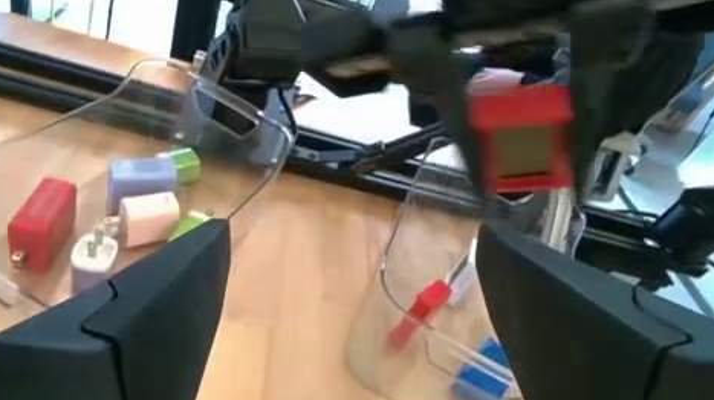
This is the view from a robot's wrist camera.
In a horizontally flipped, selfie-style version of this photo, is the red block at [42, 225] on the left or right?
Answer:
Right
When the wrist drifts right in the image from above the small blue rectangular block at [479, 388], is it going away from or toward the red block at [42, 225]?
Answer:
Away from
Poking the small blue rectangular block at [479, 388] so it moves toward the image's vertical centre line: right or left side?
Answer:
Right
